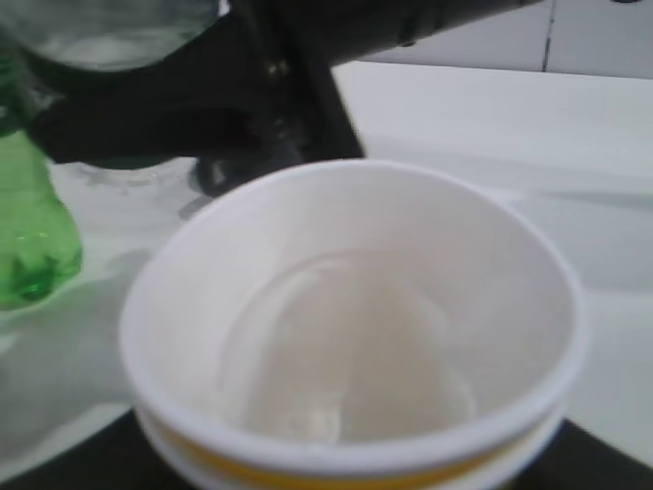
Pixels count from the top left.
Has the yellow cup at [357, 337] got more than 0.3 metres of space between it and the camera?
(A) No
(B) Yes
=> (A) No
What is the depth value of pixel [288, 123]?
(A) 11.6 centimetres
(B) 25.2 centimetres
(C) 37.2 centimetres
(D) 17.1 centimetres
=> (D) 17.1 centimetres
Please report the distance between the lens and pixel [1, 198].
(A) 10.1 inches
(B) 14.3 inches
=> (A) 10.1 inches
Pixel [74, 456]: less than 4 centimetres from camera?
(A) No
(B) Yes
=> (A) No
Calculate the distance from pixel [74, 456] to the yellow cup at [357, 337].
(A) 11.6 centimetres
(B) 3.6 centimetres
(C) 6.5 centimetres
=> (C) 6.5 centimetres
